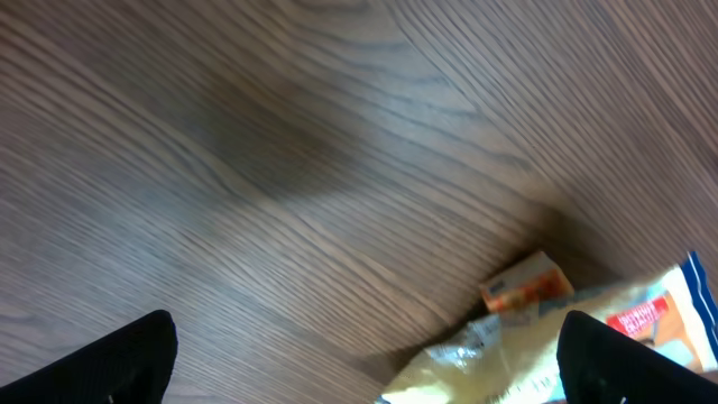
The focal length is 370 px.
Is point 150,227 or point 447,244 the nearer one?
point 150,227

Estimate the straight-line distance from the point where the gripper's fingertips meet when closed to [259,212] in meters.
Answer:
0.154

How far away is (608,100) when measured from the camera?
235 millimetres

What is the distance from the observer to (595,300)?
199mm

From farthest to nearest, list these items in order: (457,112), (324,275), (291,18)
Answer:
(324,275)
(457,112)
(291,18)

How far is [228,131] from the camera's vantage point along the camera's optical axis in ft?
0.698

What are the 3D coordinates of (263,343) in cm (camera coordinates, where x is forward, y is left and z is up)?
(27.0, 7.3, -10.5)

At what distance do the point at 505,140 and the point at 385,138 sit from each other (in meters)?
0.079

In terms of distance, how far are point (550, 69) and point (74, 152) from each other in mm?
286

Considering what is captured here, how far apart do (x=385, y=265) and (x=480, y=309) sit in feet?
0.292

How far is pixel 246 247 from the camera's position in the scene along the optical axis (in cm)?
24.1

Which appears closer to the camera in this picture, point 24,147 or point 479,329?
point 24,147

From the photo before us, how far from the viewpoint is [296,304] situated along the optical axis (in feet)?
0.857

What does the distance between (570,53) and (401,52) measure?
4.18 inches

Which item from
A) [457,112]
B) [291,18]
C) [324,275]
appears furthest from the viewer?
[324,275]

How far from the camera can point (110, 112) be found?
20.1 cm

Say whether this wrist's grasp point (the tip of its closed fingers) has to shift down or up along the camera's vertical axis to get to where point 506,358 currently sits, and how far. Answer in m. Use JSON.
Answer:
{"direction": "down", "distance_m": 0.064}

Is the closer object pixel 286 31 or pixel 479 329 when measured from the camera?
pixel 286 31

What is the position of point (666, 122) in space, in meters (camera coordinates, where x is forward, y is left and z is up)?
(0.246, -0.209, 0.055)

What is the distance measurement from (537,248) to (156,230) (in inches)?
10.41

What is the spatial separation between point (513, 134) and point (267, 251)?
7.04 inches

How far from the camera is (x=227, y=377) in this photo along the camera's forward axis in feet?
0.910

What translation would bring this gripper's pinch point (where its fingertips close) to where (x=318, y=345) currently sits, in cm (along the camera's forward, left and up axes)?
(18.1, 3.2, -7.4)

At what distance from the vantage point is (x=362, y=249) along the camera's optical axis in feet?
0.826

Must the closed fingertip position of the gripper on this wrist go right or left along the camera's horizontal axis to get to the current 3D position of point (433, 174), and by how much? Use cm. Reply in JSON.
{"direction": "right", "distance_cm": 4.8}

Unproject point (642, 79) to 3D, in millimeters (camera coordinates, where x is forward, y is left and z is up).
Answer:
(233, -182, 80)

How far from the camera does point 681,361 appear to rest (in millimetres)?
221
